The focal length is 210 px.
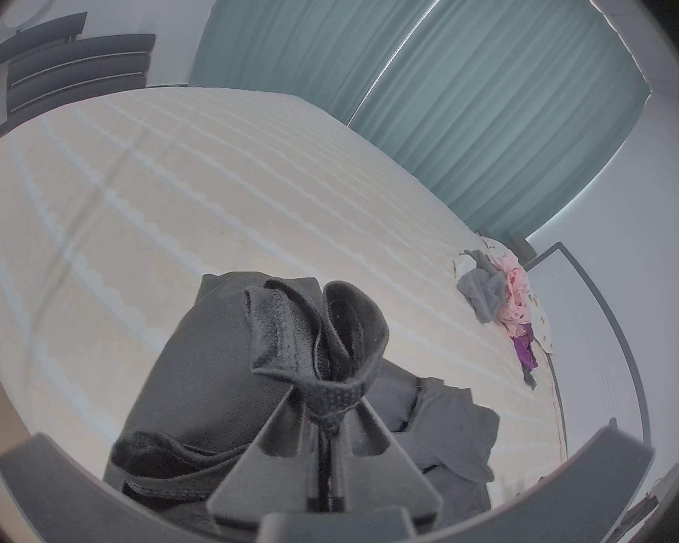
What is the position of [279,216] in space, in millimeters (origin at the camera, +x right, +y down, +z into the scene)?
(-83, -77, 276)

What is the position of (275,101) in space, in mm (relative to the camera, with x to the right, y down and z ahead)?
(-262, -734, 698)

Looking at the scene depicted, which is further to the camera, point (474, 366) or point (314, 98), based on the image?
point (314, 98)

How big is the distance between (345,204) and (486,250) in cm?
110.2

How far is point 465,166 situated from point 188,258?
5.577 ft

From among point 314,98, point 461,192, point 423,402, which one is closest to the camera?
point 423,402

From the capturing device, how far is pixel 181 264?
0.163 m

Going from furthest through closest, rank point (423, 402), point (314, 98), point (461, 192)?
point (461, 192) → point (314, 98) → point (423, 402)

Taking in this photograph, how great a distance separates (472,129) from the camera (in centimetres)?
109.2

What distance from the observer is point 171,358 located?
0.339ft

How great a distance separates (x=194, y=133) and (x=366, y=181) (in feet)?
1.446

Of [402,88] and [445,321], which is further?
[402,88]

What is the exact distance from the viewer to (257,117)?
1.540ft

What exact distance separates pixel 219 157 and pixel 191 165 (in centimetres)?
5.8

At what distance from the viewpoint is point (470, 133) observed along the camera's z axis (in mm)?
1116

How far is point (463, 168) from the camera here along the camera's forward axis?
1283 mm

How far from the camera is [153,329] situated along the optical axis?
121mm

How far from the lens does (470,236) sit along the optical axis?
40.91 inches

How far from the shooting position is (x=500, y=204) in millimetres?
1356

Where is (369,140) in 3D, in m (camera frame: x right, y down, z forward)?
(0.233, -0.952, 1.341)

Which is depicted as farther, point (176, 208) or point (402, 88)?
point (402, 88)

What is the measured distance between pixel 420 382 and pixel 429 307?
0.163m

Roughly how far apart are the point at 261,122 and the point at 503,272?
77.6 cm
